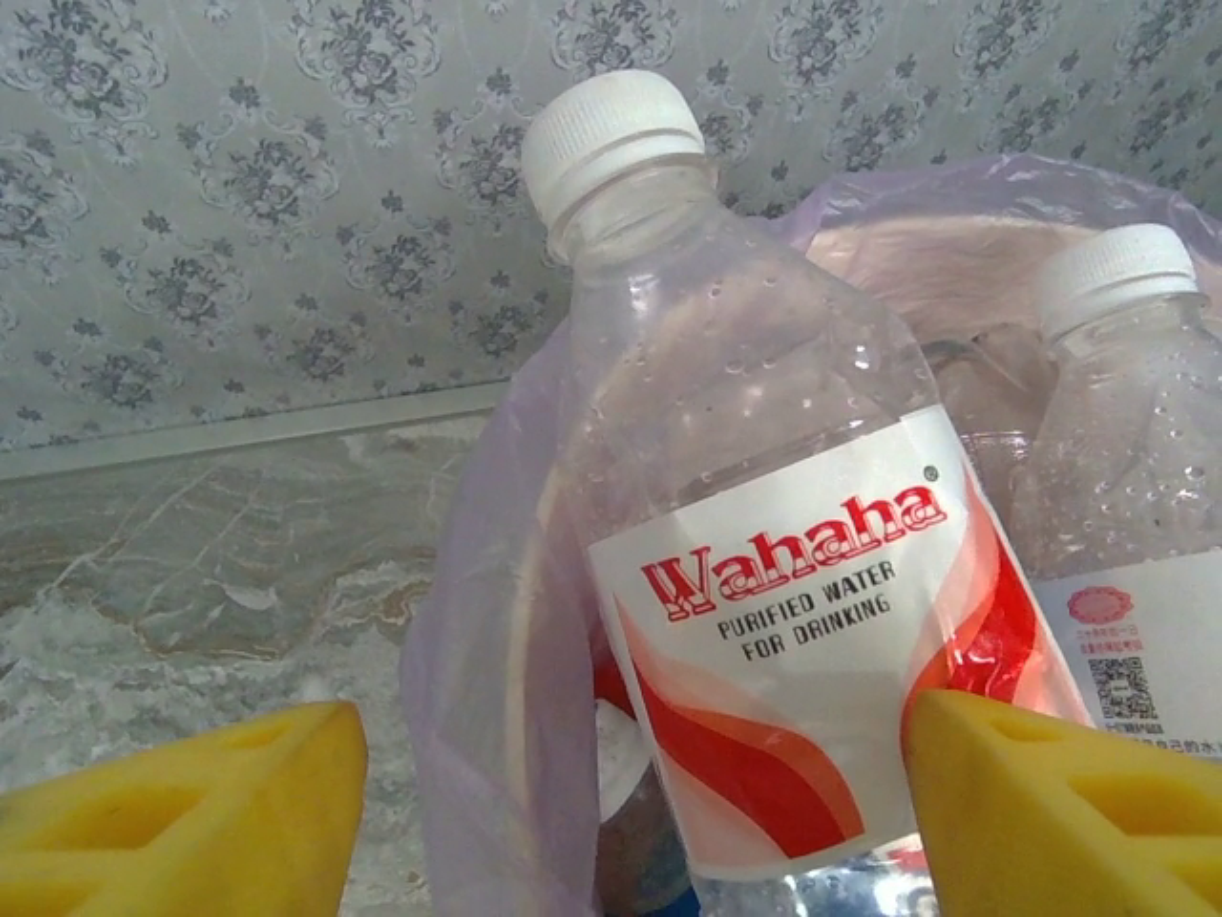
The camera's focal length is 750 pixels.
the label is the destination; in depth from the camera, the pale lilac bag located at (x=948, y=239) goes closer
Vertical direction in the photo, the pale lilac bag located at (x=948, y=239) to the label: down.
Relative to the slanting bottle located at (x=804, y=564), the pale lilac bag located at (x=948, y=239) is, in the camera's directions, 0.06 m right, 0.07 m up and 0.09 m forward.
